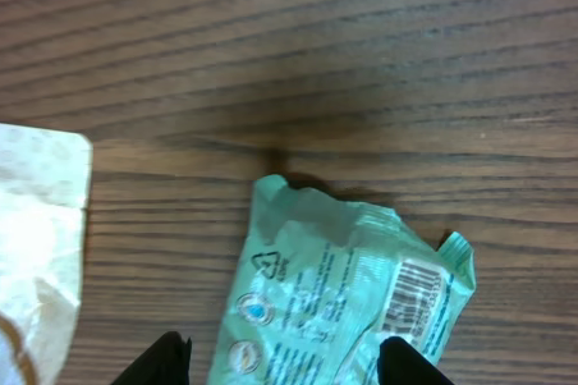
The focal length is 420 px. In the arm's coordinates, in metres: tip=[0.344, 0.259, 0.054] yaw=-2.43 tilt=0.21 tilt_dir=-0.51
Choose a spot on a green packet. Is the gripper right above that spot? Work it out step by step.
Green packet: at (344, 284)
Where the gripper would land: (302, 295)
Gap right in the picture ≈ 0.012 m
Gap up in the picture ≈ 0.004 m
Picture right, in the arm's axes = (cos(yaw), sin(yaw)) = (cos(-2.43), sin(-2.43)) = (-0.757, -0.653)
Picture up, in the arm's axes = (-sin(yaw), cos(yaw)) = (0.653, -0.757)
Move = gap right · picture right + gap up · picture up = 0.012 · (-0.757, -0.653) + 0.004 · (0.653, -0.757) = (-0.006, -0.011) m
Target = tip + move = (0.344, 0.259) + (-0.006, -0.011) = (0.338, 0.248) m
Distance to move = √((-0.006)² + (-0.011)²) = 0.013 m
Lined up (within 0.02 m)? 0.013 < 0.02, so yes
